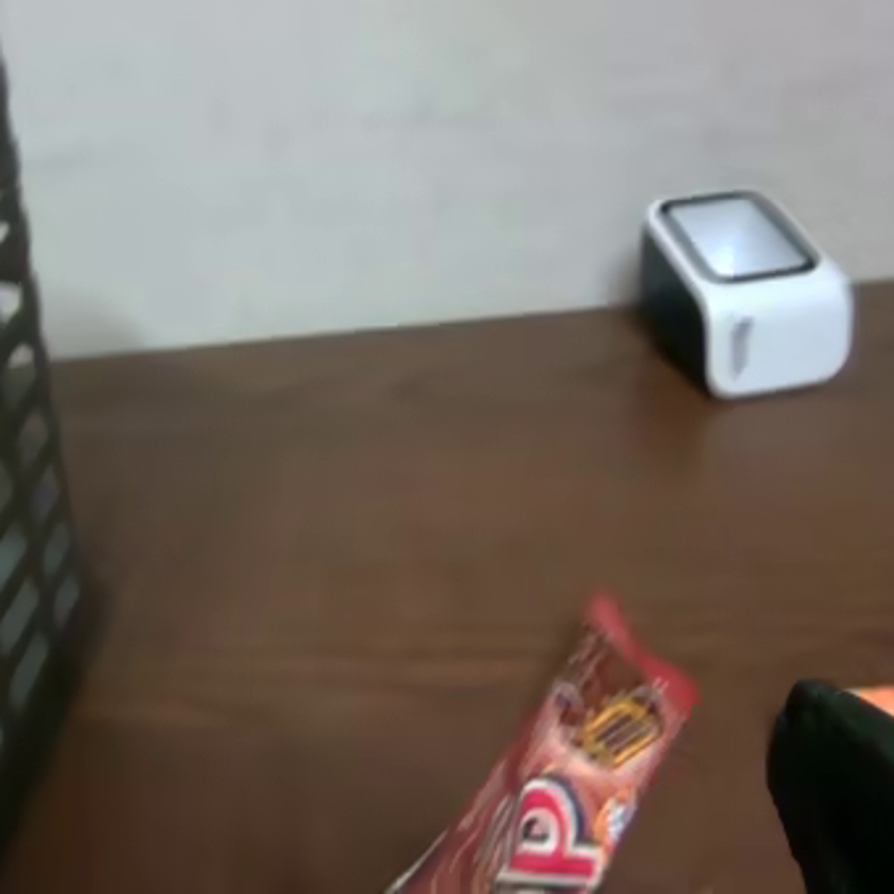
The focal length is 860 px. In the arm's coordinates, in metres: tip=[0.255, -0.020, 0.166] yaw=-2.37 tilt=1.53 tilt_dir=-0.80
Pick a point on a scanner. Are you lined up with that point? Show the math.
Scanner: pixel (742, 293)
Going straight down, the gripper lands: below the image
Offset right in the image: about 0.203 m
Offset up in the image: about 0.376 m
Image right, in the arm's axes = (cos(yaw), sin(yaw)) = (cos(-2.37), sin(-2.37)) = (-0.717, -0.697)
Image up, in the arm's axes = (-sin(yaw), cos(yaw)) = (0.697, -0.717)
Move = offset right * image right + offset up * image up = 0.203 * (-0.717, -0.697) + 0.376 * (0.697, -0.717) = (0.117, -0.411) m
New position = tip + move = (0.255, -0.020) + (0.117, -0.411) = (0.372, -0.431) m
Length of the move = sqrt(0.117^2 + (-0.411)^2) = 0.427 m
Lined up (within 0.02 m)? 0.427 >= 0.02, so no
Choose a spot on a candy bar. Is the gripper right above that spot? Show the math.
Candy bar: pixel (566, 776)
Going straight down, the gripper lands: below the image
Offset right in the image: about 0.054 m
Offset up in the image: about 0.111 m
Image right, in the arm's axes = (cos(yaw), sin(yaw)) = (cos(-2.37), sin(-2.37)) = (-0.717, -0.697)
Image up, in the arm's axes = (-sin(yaw), cos(yaw)) = (0.697, -0.717)
Move = offset right * image right + offset up * image up = 0.054 * (-0.717, -0.697) + 0.111 * (0.697, -0.717) = (0.039, -0.117) m
New position = tip + move = (0.255, -0.020) + (0.039, -0.117) = (0.294, -0.137) m
Length of the move = sqrt(0.039^2 + (-0.117)^2) = 0.123 m
Lined up (within 0.02 m)? 0.123 >= 0.02, so no
